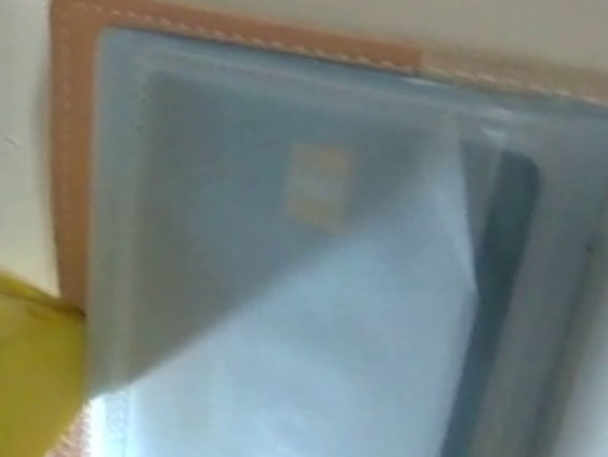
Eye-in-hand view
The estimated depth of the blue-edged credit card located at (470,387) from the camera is 119 mm.
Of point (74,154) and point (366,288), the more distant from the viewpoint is point (74,154).
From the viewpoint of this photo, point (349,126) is 117 mm away.
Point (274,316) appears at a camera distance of 130 mm.
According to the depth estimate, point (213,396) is 140 mm from the camera.
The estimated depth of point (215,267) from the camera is 133 mm.
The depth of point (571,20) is 115 mm.
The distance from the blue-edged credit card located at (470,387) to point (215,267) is 38 mm.
